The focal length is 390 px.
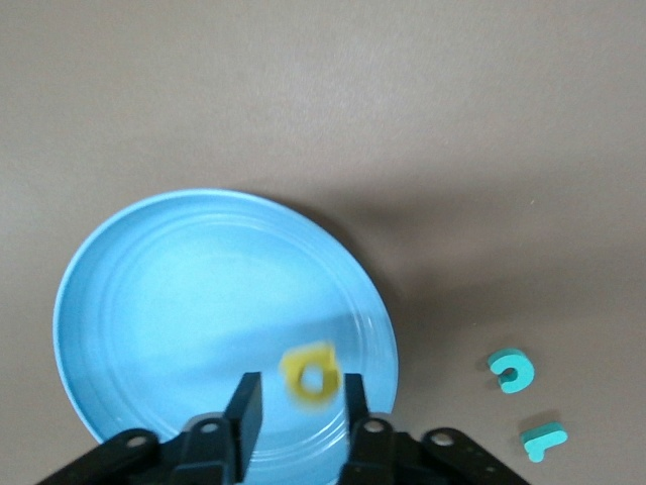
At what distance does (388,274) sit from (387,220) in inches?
1.21

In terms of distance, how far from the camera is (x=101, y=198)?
23.0 cm

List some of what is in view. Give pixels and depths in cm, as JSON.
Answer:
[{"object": "blue plate", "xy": [152, 303], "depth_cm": 23.6}]

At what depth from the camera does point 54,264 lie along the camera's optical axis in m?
0.244

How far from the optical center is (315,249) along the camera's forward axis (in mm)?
212

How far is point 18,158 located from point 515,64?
0.280 m

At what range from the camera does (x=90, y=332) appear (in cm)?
23.5

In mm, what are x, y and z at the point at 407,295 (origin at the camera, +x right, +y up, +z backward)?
(47, -28, -225)

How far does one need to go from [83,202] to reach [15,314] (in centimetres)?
9.6

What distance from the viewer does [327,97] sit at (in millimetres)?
204

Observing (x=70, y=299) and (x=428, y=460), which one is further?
(x=70, y=299)

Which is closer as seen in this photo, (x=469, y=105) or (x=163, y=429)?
(x=469, y=105)

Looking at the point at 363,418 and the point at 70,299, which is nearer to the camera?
the point at 363,418

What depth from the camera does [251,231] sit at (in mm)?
217

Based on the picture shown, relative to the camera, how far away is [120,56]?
0.686 feet

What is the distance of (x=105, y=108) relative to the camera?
21.7 centimetres

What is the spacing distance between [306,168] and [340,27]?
2.83 inches

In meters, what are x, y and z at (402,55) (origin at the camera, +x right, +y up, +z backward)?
(0.038, 0.096, -0.195)
